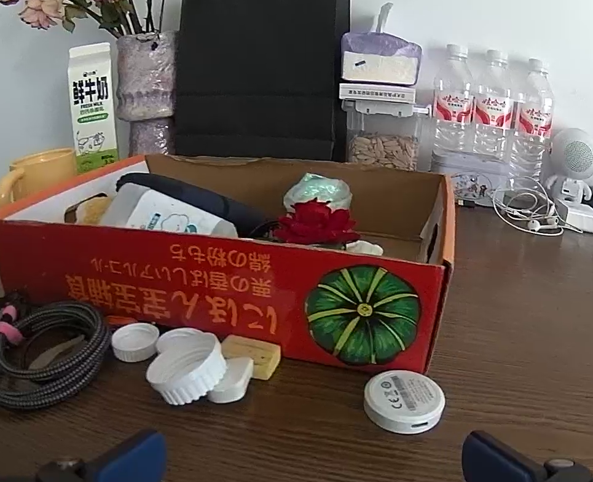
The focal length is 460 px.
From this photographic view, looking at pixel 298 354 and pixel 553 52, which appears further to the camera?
pixel 553 52

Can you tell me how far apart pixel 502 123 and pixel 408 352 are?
0.526 meters

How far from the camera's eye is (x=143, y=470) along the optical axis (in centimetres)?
9.8

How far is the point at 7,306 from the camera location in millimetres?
265

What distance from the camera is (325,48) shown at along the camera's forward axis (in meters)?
0.601

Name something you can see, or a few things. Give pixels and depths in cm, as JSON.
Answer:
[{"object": "flat white disc", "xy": [404, 400], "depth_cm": 20.8}, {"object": "red cardboard box", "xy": [216, 287], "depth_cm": 25.0}]

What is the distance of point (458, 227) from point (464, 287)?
0.548ft

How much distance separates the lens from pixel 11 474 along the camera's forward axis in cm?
16.4

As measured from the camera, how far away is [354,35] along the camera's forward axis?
56.8cm

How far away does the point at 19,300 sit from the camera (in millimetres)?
271

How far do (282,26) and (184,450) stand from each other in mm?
589

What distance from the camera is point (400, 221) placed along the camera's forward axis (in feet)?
1.437

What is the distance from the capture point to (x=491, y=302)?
330mm

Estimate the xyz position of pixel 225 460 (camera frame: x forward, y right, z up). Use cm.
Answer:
(18.3, -3.2, -9.5)

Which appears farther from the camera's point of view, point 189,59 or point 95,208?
point 189,59

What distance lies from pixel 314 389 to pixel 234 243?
8.7 centimetres

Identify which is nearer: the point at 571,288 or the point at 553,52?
the point at 571,288

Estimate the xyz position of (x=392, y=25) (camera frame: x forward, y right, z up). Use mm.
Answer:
(667, 147, 352)
